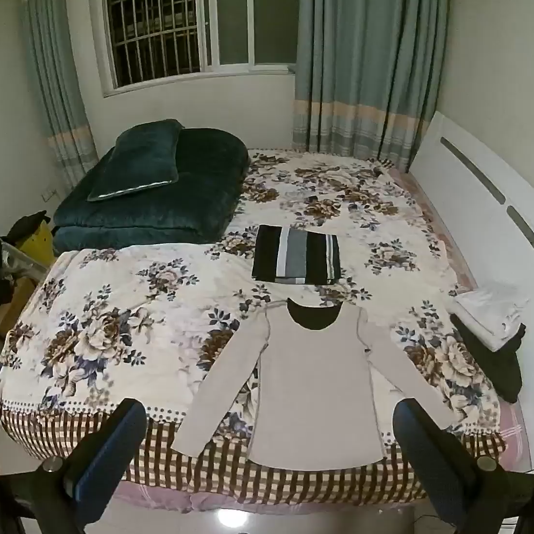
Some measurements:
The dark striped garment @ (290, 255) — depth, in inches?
13.9 inches
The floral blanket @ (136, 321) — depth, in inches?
13.2 inches
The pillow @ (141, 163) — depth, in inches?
17.4 inches
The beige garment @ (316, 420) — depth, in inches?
9.5 inches
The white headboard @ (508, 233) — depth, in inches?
11.2 inches
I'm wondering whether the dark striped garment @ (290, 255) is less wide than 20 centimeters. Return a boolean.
true
